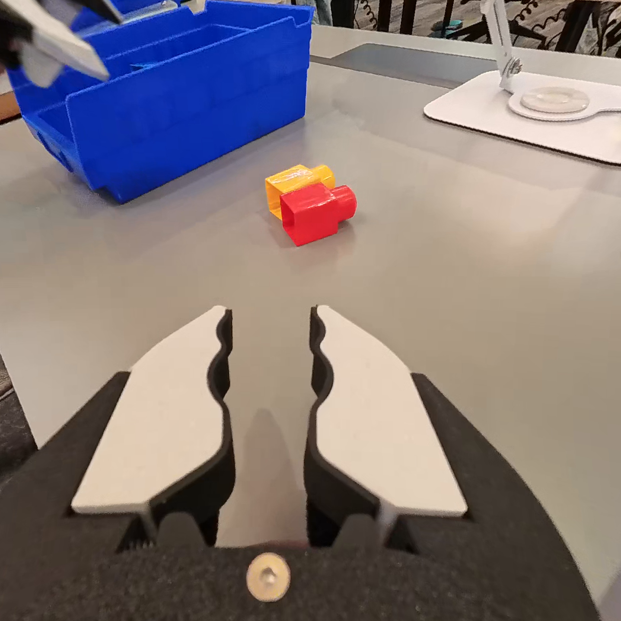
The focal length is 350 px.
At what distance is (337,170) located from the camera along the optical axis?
1.227ft

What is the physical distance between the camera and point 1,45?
27.4 centimetres

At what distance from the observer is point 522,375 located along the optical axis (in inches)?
8.17

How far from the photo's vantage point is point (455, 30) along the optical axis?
10.109 feet

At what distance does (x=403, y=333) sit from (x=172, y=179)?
305 millimetres

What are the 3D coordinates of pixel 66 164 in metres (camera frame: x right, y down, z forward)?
(-0.254, -0.148, 0.343)

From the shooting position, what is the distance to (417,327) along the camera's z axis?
233mm

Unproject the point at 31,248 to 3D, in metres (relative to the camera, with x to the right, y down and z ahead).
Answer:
(-0.270, -0.058, 0.310)

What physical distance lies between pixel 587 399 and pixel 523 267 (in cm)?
10.4

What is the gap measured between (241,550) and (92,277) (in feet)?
0.971

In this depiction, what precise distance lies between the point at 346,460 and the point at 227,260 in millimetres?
240

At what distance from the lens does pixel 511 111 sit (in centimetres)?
43.0

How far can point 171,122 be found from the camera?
1.129ft

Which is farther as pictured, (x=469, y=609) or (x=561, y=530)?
(x=561, y=530)

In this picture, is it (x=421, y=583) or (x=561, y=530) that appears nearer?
(x=421, y=583)

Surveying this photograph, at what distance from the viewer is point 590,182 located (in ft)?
1.095

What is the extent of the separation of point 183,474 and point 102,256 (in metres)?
0.297

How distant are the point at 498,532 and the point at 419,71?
0.628 m

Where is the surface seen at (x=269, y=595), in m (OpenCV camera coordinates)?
(-0.007, 0.044, 0.049)

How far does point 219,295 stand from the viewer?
0.259m
